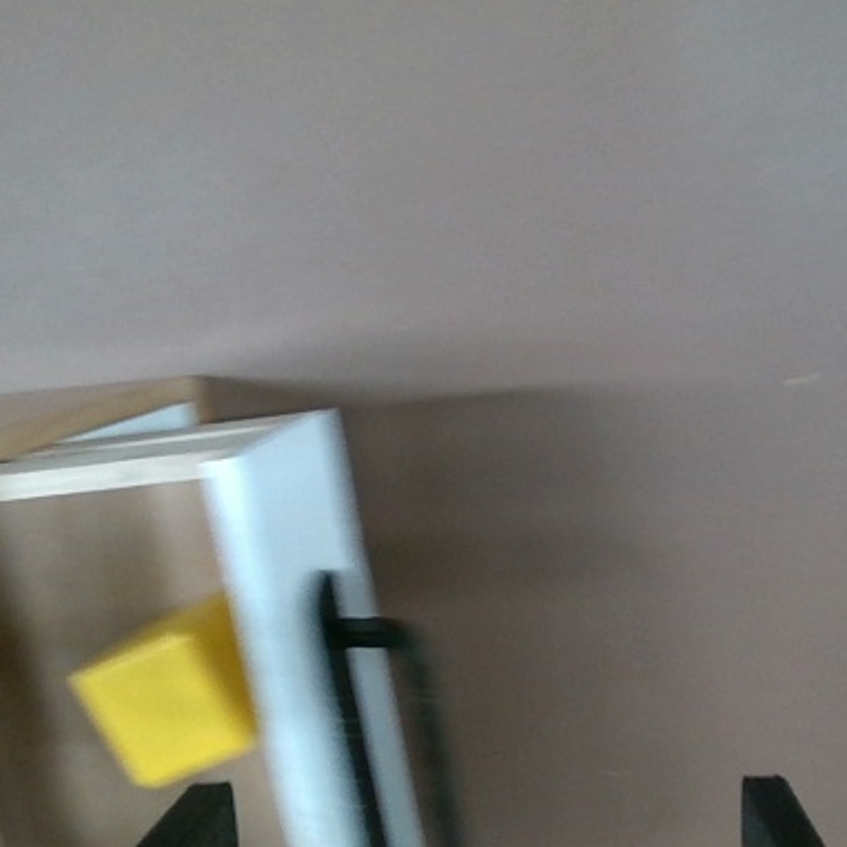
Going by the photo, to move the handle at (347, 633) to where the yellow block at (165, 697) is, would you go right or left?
Left.

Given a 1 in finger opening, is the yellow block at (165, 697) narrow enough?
No.

